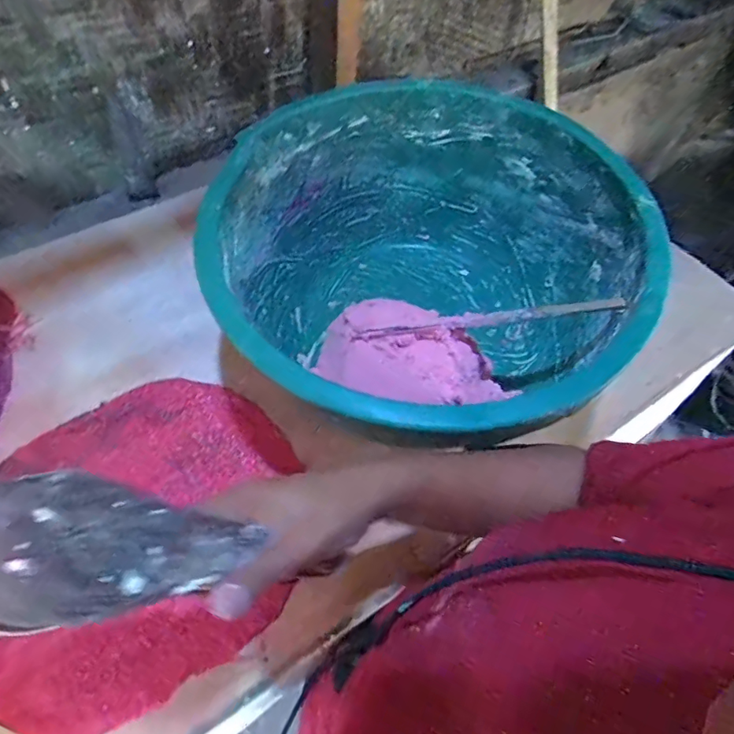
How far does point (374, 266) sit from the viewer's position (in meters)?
0.72

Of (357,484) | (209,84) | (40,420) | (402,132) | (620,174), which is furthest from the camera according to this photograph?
(209,84)

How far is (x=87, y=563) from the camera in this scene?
8.93 inches

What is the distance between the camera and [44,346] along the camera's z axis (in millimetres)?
642

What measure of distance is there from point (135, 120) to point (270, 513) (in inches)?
31.99

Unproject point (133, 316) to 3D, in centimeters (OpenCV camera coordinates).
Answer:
(-31.2, -6.8, 68.7)

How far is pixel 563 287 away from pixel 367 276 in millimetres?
254

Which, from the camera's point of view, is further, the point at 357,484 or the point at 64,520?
the point at 357,484

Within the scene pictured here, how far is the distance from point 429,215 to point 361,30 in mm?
466

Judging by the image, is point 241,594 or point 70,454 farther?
point 70,454

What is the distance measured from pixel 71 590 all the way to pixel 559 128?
24.14 inches

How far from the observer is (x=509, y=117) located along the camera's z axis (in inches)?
23.81

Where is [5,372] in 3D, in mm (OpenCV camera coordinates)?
(-429, 7, 610)

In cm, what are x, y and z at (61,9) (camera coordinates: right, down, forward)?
(-41.9, -49.0, 70.7)

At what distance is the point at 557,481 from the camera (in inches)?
16.24

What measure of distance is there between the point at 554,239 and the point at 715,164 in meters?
1.54

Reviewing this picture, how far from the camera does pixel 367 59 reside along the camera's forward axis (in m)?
0.98

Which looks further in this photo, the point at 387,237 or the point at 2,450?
the point at 387,237

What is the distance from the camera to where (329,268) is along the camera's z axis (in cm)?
70.7

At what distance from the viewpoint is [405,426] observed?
0.39 meters

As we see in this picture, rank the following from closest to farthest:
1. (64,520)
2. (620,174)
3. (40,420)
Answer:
(64,520)
(620,174)
(40,420)

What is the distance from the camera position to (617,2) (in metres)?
1.17

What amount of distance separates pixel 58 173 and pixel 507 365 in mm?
783
